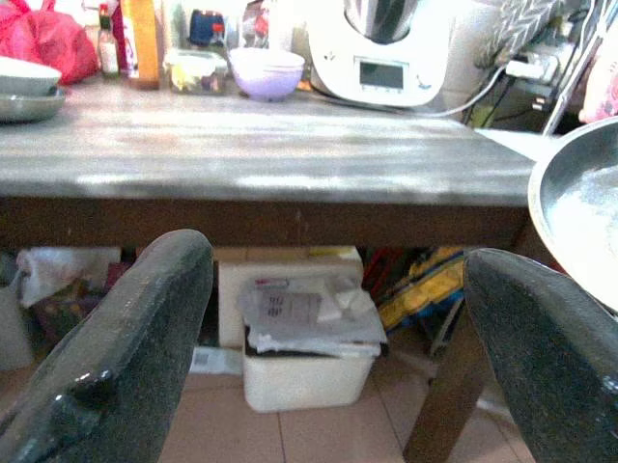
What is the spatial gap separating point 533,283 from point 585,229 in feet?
0.66

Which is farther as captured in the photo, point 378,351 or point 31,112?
point 378,351

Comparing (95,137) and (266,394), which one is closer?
(95,137)

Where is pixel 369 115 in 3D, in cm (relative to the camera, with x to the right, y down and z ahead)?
(10.8, -22.1, 76.1)

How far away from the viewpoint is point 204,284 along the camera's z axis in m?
0.09

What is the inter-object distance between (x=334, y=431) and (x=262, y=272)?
42.7 centimetres

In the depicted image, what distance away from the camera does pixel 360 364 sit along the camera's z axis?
0.91 meters

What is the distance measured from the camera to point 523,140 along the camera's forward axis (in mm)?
767

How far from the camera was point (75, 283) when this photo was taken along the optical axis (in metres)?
0.99

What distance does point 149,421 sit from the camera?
0.07 m

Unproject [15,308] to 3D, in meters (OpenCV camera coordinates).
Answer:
(-0.690, 0.182, 0.908)

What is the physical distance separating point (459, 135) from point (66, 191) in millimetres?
620

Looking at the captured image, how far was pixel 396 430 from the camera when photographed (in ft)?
3.20

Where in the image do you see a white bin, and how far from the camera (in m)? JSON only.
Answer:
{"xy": [304, 361], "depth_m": 0.872}

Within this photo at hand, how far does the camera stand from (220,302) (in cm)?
103.9

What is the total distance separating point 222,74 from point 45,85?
32.7cm

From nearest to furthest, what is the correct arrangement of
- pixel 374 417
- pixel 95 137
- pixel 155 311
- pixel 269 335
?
pixel 155 311 < pixel 95 137 < pixel 269 335 < pixel 374 417

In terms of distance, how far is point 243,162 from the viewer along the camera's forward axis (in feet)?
1.48
